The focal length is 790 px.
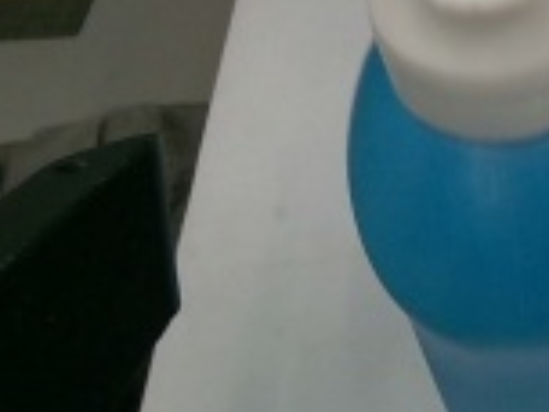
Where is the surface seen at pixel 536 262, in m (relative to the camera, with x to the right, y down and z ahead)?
(0.035, 0.008, 0.104)

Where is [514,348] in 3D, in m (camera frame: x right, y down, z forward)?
(0.035, 0.021, 0.114)

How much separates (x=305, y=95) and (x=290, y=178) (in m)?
0.044

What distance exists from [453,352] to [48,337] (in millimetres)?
67

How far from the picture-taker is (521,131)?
95 mm

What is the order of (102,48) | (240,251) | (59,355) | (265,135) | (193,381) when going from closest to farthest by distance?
(59,355) < (193,381) < (240,251) < (265,135) < (102,48)

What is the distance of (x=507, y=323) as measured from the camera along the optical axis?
11.0cm

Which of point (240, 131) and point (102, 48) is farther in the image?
point (102, 48)

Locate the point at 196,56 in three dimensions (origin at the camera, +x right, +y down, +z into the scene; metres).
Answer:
(-0.122, -0.247, 1.333)

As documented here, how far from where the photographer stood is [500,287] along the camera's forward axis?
0.351 feet

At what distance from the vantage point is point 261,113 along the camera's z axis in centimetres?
35.1

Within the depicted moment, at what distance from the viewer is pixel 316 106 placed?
34.4 centimetres

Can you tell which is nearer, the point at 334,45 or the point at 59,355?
the point at 59,355

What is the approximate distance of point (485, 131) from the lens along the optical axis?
96 mm

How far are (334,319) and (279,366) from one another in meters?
0.024

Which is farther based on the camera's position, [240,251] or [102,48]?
[102,48]

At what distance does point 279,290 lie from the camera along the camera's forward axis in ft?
0.989

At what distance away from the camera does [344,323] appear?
28.5 cm

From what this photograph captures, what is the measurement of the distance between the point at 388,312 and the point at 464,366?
0.155 m

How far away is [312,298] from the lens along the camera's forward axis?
295mm

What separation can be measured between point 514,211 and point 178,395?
0.693 ft

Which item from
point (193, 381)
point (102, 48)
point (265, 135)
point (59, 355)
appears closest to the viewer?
point (59, 355)

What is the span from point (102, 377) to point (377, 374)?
19.7 centimetres
